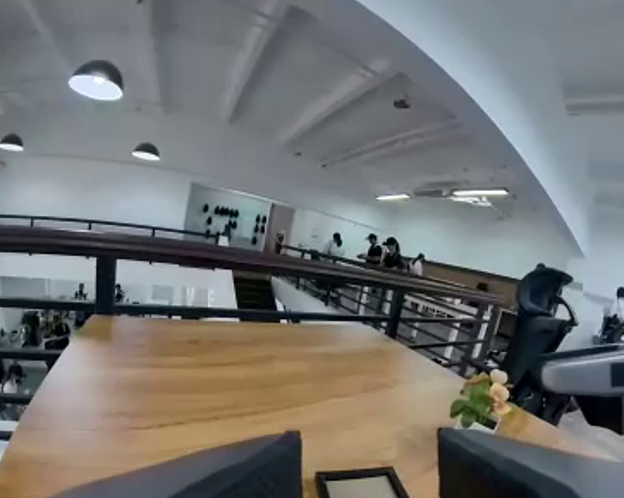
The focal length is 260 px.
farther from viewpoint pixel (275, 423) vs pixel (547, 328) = pixel (547, 328)
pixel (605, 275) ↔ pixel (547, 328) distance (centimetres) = 483
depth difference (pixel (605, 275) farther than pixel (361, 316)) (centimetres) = 156
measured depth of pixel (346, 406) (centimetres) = 43
